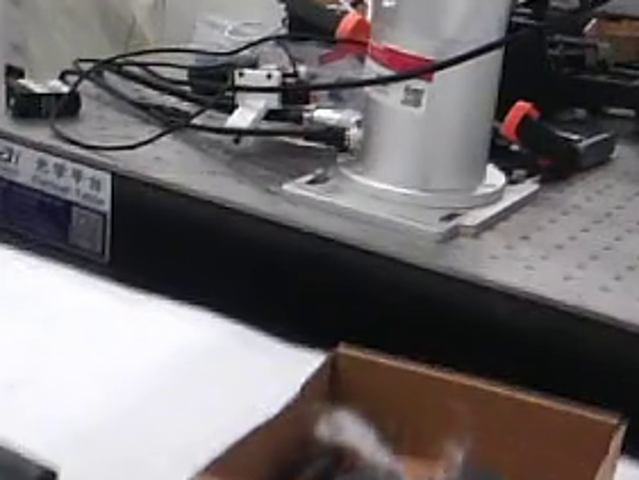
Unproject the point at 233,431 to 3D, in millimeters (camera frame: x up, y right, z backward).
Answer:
(-96, -43, -562)

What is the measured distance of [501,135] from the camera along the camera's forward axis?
0.87 metres

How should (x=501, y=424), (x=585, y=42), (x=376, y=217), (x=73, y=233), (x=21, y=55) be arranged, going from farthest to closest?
1. (x=21, y=55)
2. (x=585, y=42)
3. (x=73, y=233)
4. (x=376, y=217)
5. (x=501, y=424)

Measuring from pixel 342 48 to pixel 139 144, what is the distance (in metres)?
0.18

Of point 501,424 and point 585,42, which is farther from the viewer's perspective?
point 585,42

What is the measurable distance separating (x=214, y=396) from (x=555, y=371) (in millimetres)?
196

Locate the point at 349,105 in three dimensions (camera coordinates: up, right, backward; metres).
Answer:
(0.098, 0.022, -0.815)

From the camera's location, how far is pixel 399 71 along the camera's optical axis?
72.9 centimetres

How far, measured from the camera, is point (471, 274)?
651 millimetres

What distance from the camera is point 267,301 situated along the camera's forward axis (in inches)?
29.10

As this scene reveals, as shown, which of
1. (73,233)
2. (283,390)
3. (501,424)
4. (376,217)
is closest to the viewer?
(501,424)

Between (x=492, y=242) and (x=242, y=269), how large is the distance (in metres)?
0.17

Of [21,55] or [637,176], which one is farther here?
[21,55]

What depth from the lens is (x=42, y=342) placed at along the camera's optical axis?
63.7 cm

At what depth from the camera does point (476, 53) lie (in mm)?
702

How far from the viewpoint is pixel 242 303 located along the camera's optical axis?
2.468ft

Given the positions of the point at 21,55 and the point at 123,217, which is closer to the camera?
the point at 123,217

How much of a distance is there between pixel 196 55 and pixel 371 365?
1.681 ft

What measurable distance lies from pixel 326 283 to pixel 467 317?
0.330ft

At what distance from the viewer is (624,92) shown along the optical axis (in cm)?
101.0

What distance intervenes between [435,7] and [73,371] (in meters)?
0.32

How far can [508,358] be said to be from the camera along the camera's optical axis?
647 mm

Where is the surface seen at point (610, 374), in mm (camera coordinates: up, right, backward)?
(-76, 164, -613)
